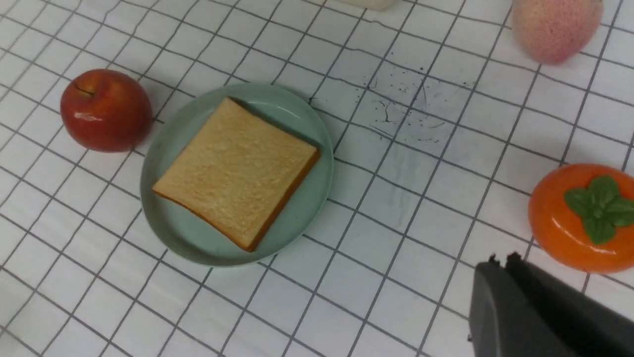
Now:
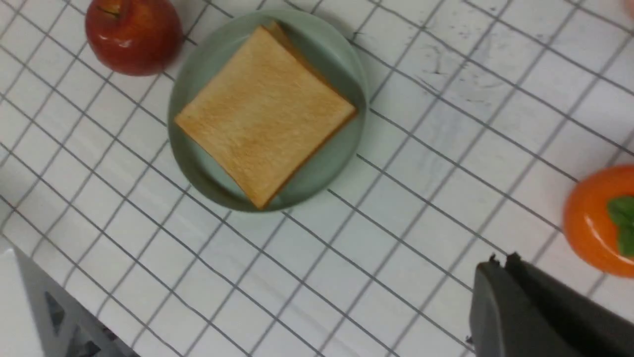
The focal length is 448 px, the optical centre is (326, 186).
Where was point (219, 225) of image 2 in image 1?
[197, 289]
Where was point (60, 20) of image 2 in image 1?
[29, 119]
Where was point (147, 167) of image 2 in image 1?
[119, 241]
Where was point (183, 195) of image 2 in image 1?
[158, 264]
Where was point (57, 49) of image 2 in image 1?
[27, 143]
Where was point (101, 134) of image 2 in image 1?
[70, 215]
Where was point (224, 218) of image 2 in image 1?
[202, 281]
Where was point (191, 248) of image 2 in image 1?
[169, 319]
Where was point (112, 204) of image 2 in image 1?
[82, 284]
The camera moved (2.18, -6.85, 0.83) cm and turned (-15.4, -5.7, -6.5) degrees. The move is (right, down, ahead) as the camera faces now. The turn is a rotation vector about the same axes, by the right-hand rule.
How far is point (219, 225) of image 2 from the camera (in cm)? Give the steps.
Same point in image 1: (197, 289)
Lens distortion: small
Corrected for the turn = (197, 289) rotated by (15.4, 5.7, 6.5) degrees = (243, 154)
Disparity in y = 154 - 225 = -71 px
Pixels from centre = 154 - 186 = -32 px
Depth = (focal length × move down - pixels from centre × move ahead) / disparity = (448 × (-6.85) - (-32) × 0.83) / (-71) = (-3068.8 - (-26.56)) / (-71) = -3042.24 / (-71) = 42.8 cm
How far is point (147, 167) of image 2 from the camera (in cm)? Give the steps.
Same point in image 1: (119, 241)
Lens distortion: small
Corrected for the turn = (119, 241) rotated by (15.4, 5.7, 6.5) degrees = (171, 99)
Disparity in y = 99 - 167 = -68 px
Pixels from centre = 99 - 186 = -87 px
Depth = (focal length × move down - pixels from centre × move ahead) / disparity = (448 × (-6.85) - (-87) × 0.83) / (-68) = (-3068.8 - (-72.21)) / (-68) = -2996.59 / (-68) = 44.1 cm
